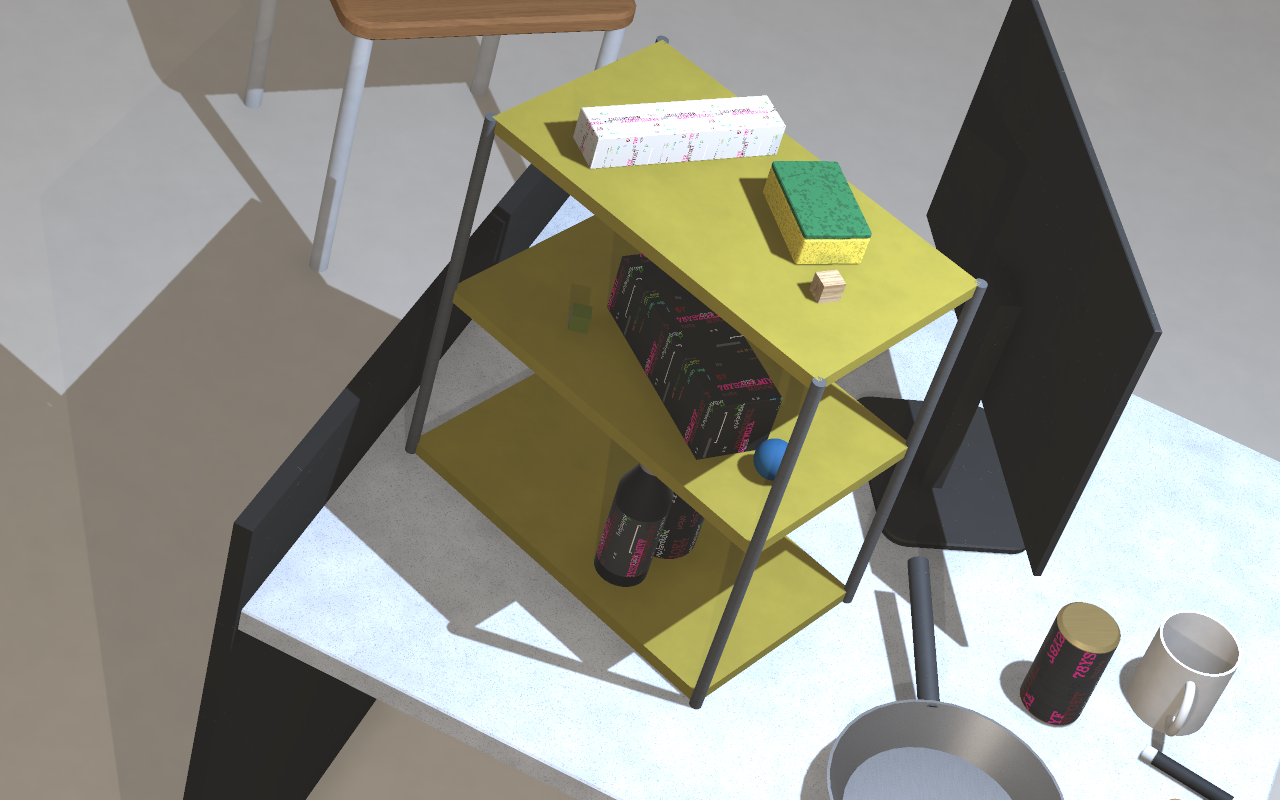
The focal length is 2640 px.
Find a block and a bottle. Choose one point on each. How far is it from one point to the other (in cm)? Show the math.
Block: at (580, 318), depth ≈ 256.8 cm
Bottle: at (633, 528), depth ≈ 259.1 cm
Difference in the image plane ≈ 21.1 cm
Depth difference = 259.1 - 256.8 = 2.3 cm
Straight-line distance = √(difference in the image plane² + depth difference²) = √(21.1² + 2.3²) = 21.2 cm
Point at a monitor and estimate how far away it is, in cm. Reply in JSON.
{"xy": [1030, 321], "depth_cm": 266.5}
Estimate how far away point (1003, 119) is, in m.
2.779
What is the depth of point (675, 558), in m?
2.693
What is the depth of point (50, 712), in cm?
322.5
